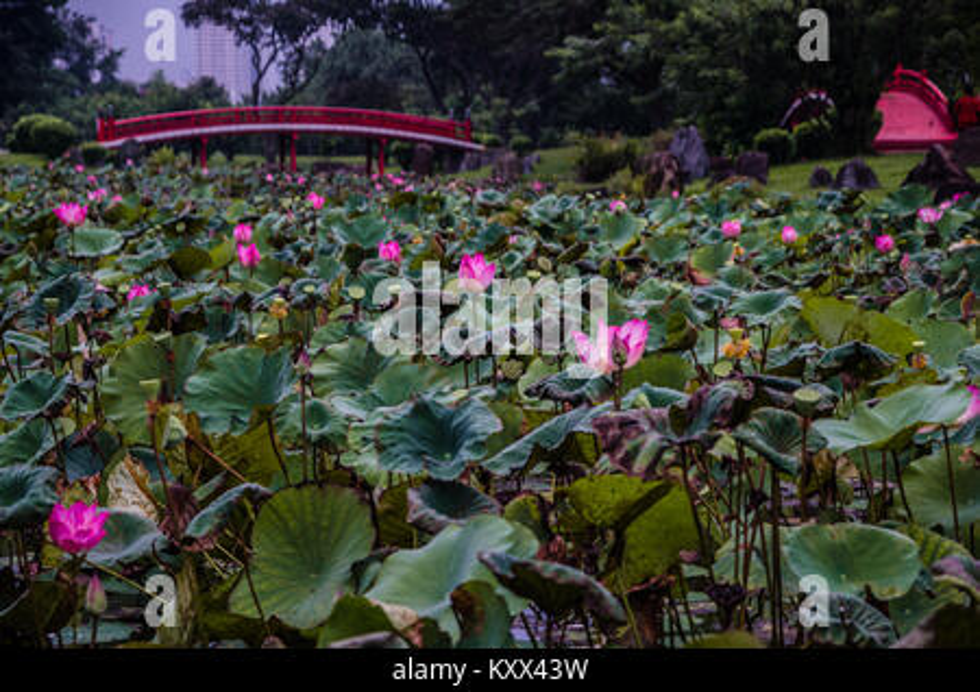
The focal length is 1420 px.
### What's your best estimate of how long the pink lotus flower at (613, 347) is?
About 20 cm

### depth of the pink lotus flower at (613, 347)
About 401 cm

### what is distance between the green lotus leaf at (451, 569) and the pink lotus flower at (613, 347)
About 77 cm

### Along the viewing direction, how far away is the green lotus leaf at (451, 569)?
About 391 cm

